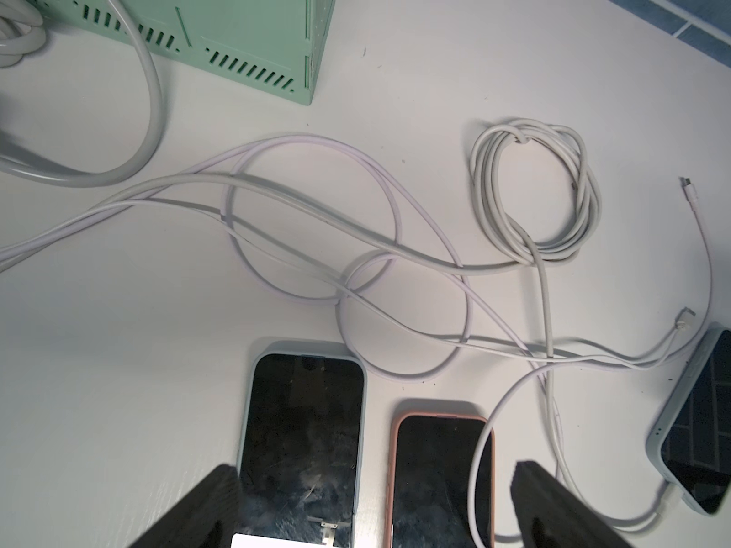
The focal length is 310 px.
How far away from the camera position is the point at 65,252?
19.3 cm

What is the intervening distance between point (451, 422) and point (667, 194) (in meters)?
0.32

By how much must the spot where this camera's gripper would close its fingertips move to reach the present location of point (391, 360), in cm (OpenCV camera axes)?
(1.5, 0.4, 12.2)

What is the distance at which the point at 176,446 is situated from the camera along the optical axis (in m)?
0.18

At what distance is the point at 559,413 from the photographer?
23.1 cm

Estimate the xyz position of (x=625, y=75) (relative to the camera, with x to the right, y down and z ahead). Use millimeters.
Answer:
(286, -203, 331)

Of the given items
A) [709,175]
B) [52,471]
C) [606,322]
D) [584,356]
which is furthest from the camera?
[709,175]

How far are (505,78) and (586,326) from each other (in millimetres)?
227

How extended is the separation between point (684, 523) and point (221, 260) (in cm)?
41.0

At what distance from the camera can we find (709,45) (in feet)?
1.25

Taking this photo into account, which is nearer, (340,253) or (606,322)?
(340,253)

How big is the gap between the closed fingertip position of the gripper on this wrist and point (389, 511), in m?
0.13

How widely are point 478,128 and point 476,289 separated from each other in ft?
0.45

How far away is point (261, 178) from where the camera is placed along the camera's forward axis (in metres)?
0.23

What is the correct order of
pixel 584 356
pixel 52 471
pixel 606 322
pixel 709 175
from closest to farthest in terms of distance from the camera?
pixel 52 471 → pixel 584 356 → pixel 606 322 → pixel 709 175

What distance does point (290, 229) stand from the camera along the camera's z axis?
22.2 centimetres

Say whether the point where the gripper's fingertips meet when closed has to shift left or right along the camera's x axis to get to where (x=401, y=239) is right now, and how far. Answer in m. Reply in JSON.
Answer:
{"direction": "right", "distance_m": 0.024}

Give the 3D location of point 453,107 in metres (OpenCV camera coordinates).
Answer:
(0.079, -0.138, 0.274)

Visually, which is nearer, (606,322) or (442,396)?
(442,396)

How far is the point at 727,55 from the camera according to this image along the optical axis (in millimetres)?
381

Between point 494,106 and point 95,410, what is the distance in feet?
1.19

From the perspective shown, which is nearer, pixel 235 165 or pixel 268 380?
pixel 268 380

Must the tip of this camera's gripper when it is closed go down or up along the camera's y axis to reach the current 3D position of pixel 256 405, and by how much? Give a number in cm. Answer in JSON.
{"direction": "down", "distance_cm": 2.1}

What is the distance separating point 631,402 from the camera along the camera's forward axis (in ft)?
0.81

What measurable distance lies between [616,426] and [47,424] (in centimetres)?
38.9

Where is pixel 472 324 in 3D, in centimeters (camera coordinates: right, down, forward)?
(8.3, 3.7, 23.3)

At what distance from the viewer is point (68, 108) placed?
211 mm
